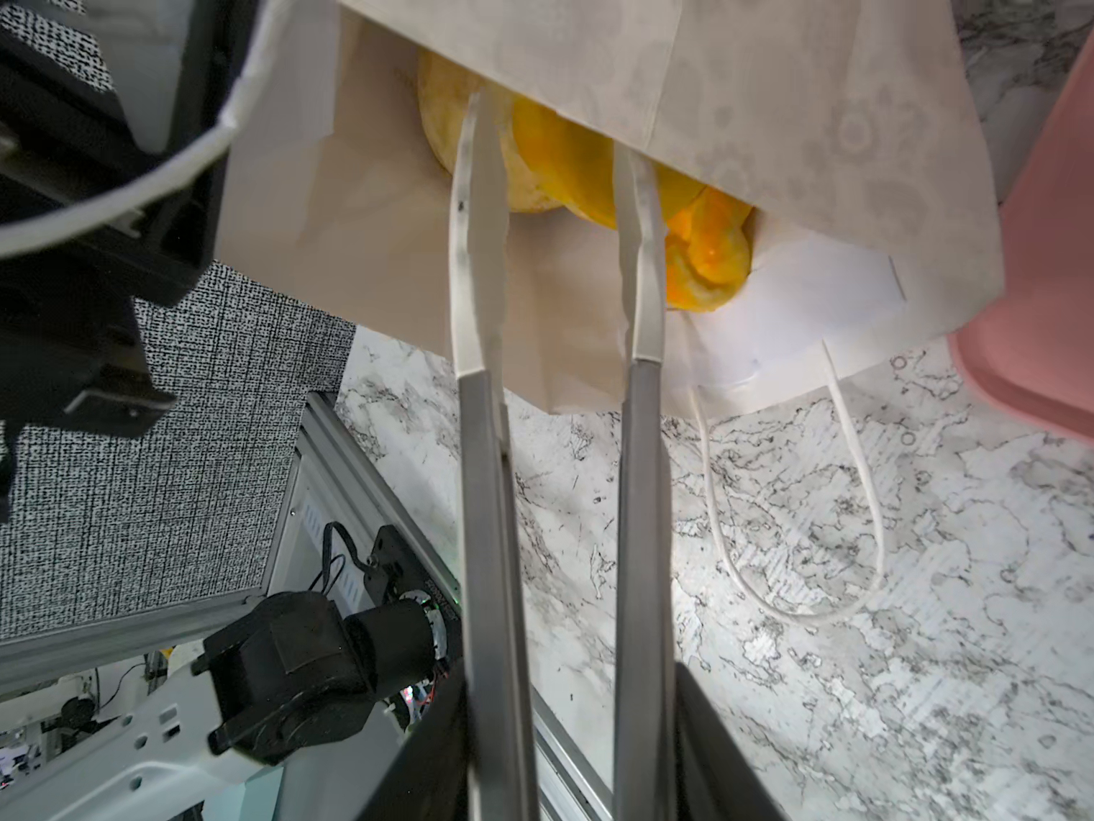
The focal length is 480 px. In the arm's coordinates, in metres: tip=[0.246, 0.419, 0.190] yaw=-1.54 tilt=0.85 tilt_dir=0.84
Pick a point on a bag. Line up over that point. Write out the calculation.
Bag: pixel (800, 112)
Spot straight below the gripper: (804, 551)
Error right in the image ~ 0.035 m
Error up in the image ~ 0.122 m
Image right, in the arm's axes = (cos(yaw), sin(yaw)) = (cos(-1.54), sin(-1.54)) = (0.031, -1.000)
Image up, in the arm's axes = (-sin(yaw), cos(yaw)) = (1.000, 0.031)
Move = error right * image right + error up * image up = 0.035 * (0.031, -1.000) + 0.122 * (1.000, 0.031) = (0.123, -0.031) m
Target = tip + move = (0.246, 0.419) + (0.123, -0.031) = (0.369, 0.388) m
Length of the move = sqrt(0.123**2 + (-0.031)**2) = 0.127 m
Lined up already (within 0.02 m)? 0.127 >= 0.02, so no
